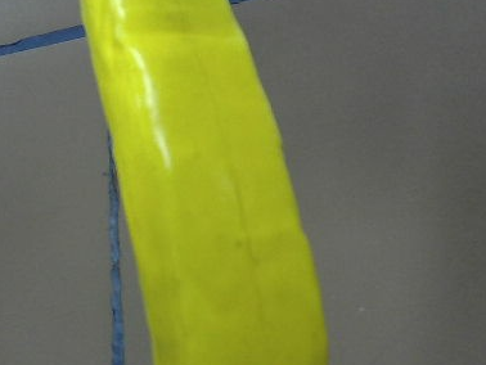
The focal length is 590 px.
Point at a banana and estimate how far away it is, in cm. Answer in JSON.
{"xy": [221, 244], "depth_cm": 12.0}
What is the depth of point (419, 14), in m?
0.34
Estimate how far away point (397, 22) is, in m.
0.34
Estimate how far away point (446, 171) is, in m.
0.32
